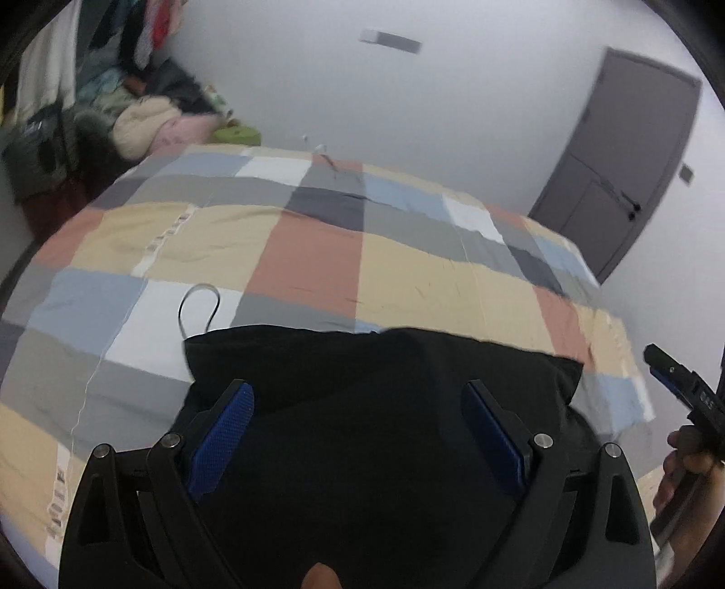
How far off is pixel column 443, row 323 from whoever took this picture? [inches] Just the number.
18.5
How far off is pixel column 148, row 392 from whoever took this picture? [inches] Just the number.
10.9
How far off is pixel column 143, row 282 from whoever took this picture? [inches] Just the number.
14.7
